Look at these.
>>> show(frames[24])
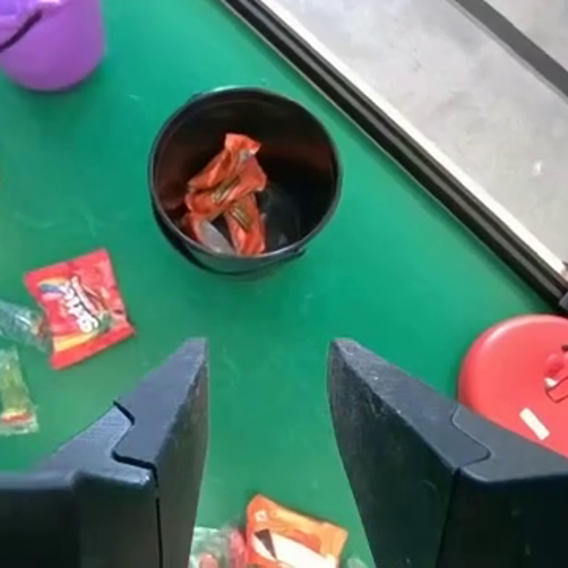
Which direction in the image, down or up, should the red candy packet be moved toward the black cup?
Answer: up
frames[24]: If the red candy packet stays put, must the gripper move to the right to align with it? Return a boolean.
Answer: False
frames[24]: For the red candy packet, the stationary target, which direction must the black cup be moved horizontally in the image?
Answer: left
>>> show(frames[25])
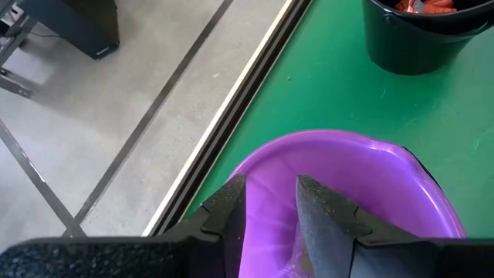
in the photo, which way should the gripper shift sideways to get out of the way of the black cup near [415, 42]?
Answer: left
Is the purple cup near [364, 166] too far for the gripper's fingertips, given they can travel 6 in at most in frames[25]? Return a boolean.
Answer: False
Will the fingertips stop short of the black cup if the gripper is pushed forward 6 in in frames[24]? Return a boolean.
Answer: True
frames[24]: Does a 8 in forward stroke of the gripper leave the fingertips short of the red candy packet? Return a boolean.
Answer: True
